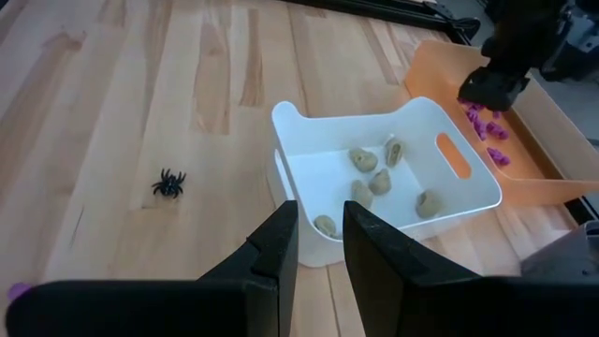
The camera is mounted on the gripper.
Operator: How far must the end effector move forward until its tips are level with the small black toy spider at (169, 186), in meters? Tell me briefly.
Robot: About 0.166 m, forward only.
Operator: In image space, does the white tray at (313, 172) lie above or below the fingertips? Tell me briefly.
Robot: In the picture, the white tray at (313, 172) is above the fingertips.
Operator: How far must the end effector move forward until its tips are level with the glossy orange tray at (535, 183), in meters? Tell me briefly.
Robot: About 0.204 m, forward only.
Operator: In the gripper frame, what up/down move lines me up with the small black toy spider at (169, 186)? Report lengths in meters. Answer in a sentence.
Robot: Move 0.062 m down.
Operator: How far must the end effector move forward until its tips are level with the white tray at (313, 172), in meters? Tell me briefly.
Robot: About 0.214 m, forward only.
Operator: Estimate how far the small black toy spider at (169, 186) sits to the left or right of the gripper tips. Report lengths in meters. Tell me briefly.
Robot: 0.131 m to the left.
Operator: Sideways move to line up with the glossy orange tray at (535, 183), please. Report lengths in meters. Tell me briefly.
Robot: Should be 0.246 m to the right.
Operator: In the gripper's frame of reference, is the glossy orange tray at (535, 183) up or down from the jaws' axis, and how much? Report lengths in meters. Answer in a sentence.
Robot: It's 0.076 m down in the gripper's frame.
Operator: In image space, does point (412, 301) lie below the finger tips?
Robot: Yes.
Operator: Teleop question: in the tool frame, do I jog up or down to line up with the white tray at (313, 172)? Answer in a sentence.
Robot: Move down.
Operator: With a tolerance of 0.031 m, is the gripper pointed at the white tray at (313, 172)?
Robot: No
